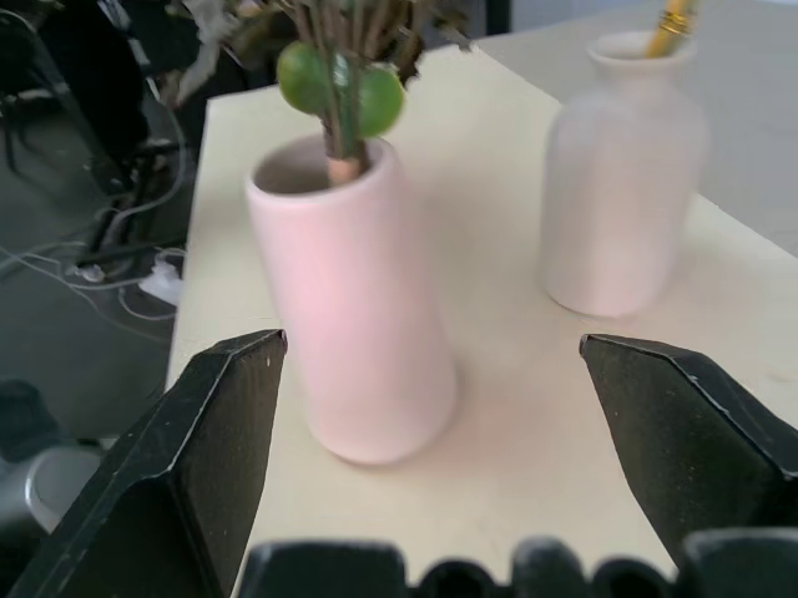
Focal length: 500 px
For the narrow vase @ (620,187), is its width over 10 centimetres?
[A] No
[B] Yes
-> A
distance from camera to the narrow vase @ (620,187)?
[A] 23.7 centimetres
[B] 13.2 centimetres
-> A
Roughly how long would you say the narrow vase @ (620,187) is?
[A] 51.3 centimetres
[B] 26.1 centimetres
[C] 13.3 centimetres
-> C
